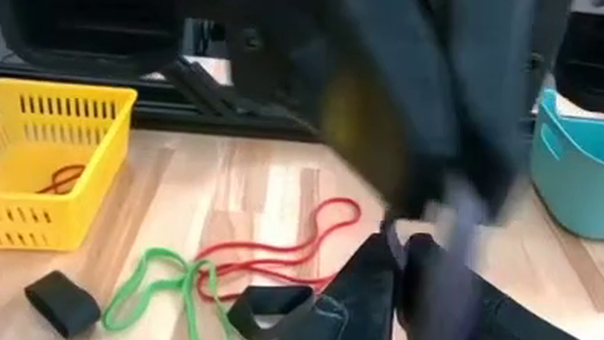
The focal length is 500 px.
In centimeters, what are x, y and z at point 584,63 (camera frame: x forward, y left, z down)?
(13.4, -8.1, -3.0)

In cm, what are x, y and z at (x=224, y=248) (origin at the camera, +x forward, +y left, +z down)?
(36.6, 5.4, 5.6)

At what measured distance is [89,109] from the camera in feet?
1.443

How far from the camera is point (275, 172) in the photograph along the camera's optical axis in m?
0.452

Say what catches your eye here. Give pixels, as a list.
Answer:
- blurred bluish rubber band (433, 339)

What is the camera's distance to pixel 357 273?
0.083m

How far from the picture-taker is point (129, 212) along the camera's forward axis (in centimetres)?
39.3

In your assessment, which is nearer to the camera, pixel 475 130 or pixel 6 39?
pixel 475 130

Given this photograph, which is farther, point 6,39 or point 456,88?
point 6,39

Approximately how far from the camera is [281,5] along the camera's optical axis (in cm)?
10.5

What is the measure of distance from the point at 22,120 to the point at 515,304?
1.496 feet

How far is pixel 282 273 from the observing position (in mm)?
348

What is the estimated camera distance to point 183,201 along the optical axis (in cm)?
40.8

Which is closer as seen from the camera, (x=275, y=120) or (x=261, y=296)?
(x=261, y=296)

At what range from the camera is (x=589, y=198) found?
1.230 feet

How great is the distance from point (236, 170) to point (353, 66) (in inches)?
14.93

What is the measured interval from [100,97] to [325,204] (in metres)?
0.207

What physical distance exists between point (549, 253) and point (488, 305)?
1.174ft
